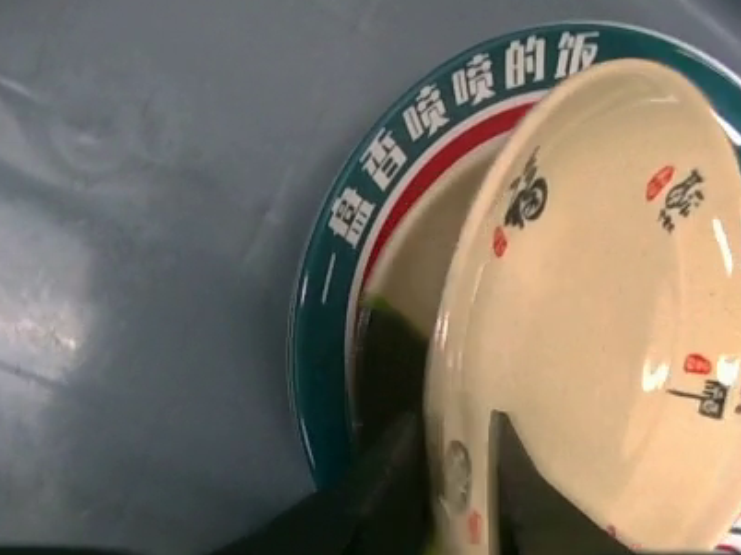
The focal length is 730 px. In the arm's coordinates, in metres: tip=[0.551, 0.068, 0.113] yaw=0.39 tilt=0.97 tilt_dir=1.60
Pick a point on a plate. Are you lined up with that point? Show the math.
Plate: pixel (450, 120)
Where the gripper would land, going straight down: (372, 406)
Error right in the image ≈ 0.023 m
Error up in the image ≈ 0.080 m
Image right, in the arm's axes = (cos(yaw), sin(yaw)) = (cos(0.39), sin(0.39)) = (0.925, 0.380)
Image up, in the arm's axes = (-sin(yaw), cos(yaw)) = (-0.380, 0.925)
Move = error right × image right + error up × image up = 0.023 × (0.925, 0.380) + 0.080 × (-0.380, 0.925) = (-0.009, 0.083) m
Target = tip + move = (0.551, 0.068) + (-0.009, 0.083) = (0.542, 0.151) m
Distance to move = √((-0.009)² + 0.083²) = 0.083 m
Lined up (within 0.02 m)? 0.083 ≥ 0.02, so no
